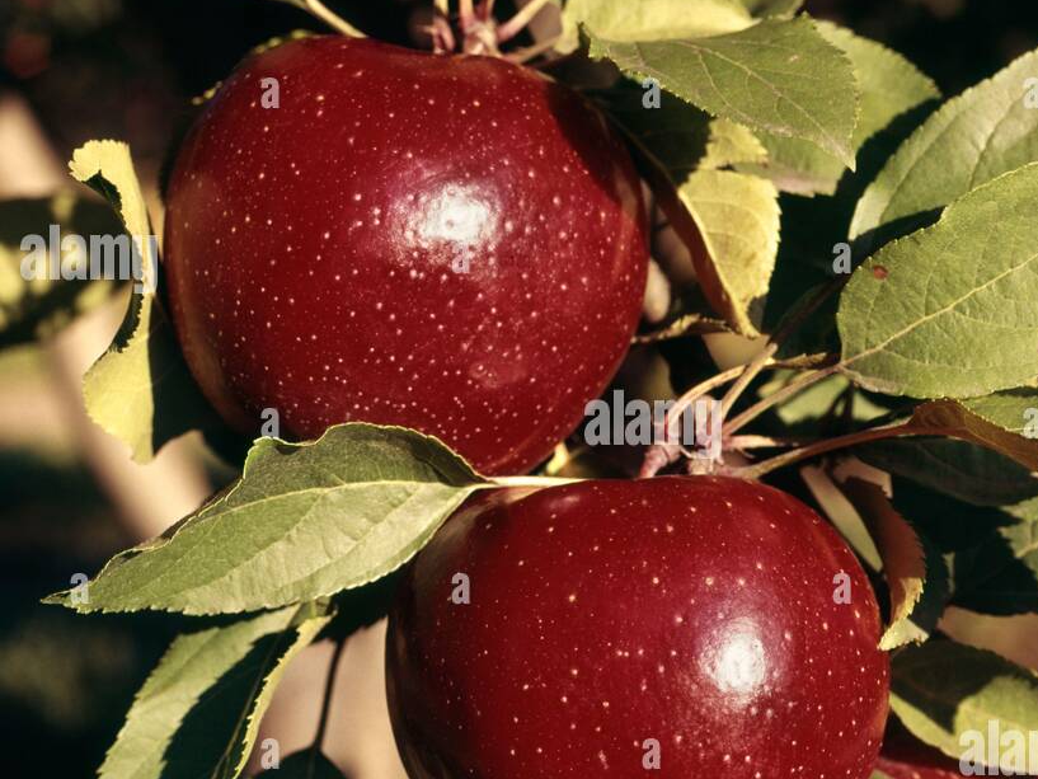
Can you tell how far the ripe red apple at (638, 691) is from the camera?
361 millimetres
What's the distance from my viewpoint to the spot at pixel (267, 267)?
357 millimetres
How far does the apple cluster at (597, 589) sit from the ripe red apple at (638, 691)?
17 millimetres
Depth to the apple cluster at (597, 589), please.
361 millimetres
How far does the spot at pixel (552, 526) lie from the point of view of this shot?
366 millimetres
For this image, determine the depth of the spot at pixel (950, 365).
361 millimetres
